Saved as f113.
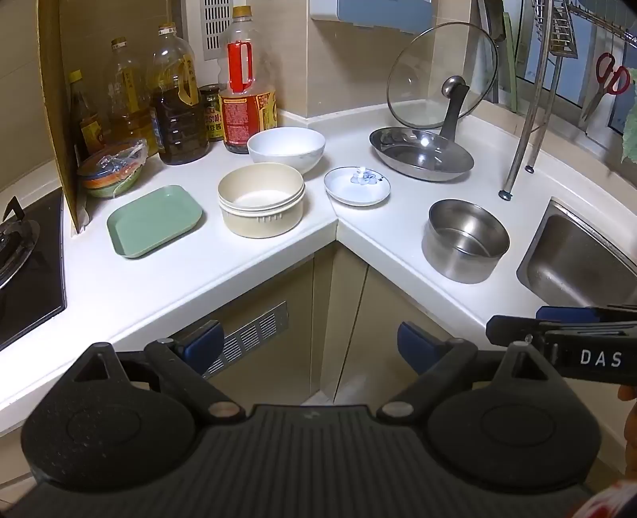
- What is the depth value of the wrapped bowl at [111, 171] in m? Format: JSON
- {"result_m": 0.406}
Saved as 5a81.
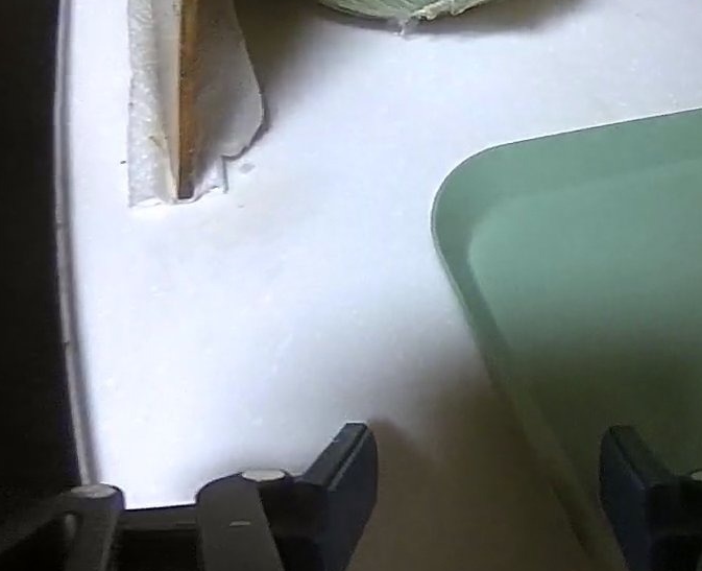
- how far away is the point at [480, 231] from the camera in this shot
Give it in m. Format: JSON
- {"result_m": 0.213}
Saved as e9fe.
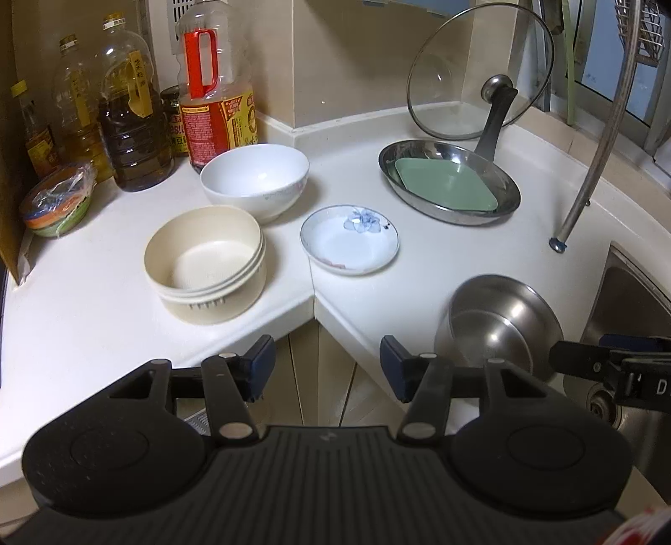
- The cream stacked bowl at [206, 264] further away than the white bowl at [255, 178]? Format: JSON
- {"result": false}
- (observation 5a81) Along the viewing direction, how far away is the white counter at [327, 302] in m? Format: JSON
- {"result_m": 0.203}
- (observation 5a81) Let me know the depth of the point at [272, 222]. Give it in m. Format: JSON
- {"result_m": 0.218}
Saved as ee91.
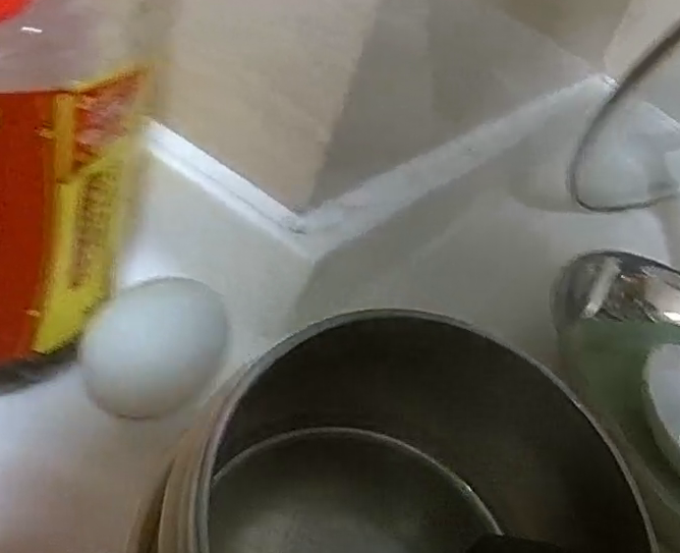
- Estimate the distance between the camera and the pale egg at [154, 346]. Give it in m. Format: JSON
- {"result_m": 0.237}
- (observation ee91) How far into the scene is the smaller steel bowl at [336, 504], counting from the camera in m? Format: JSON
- {"result_m": 0.192}
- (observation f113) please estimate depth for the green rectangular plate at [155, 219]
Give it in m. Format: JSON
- {"result_m": 0.401}
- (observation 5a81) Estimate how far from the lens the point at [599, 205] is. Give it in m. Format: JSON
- {"result_m": 0.219}
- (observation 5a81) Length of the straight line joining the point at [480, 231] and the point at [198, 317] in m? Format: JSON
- {"result_m": 0.080}
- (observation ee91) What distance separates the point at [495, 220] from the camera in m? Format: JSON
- {"result_m": 0.459}
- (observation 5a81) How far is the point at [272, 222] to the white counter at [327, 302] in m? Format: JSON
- {"result_m": 0.031}
